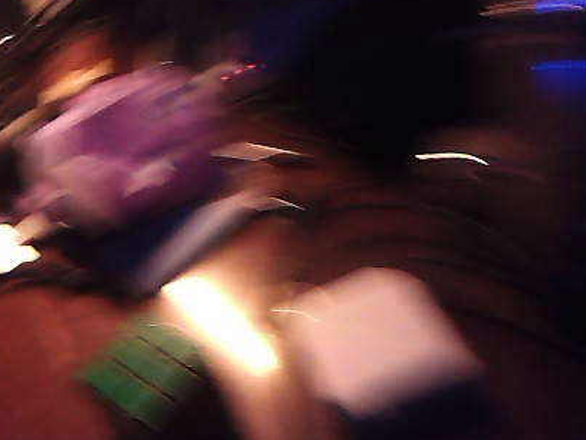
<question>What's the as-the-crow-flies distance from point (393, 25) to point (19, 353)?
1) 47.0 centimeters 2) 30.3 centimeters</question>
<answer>1</answer>
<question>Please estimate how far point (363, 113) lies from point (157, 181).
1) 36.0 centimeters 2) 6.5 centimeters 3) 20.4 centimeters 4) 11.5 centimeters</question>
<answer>3</answer>
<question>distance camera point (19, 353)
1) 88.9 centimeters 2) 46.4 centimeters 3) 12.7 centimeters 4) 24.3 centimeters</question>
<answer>2</answer>
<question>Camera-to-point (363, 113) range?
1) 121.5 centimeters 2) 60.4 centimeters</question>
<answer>2</answer>
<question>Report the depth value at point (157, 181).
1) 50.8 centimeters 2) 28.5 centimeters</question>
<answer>1</answer>
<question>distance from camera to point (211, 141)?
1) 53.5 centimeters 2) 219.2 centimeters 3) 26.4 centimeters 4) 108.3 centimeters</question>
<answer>1</answer>
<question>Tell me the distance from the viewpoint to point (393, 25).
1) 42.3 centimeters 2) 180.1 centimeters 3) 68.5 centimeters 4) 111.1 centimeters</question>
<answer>3</answer>
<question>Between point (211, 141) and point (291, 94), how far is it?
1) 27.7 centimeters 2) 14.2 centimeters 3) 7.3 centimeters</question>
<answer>2</answer>
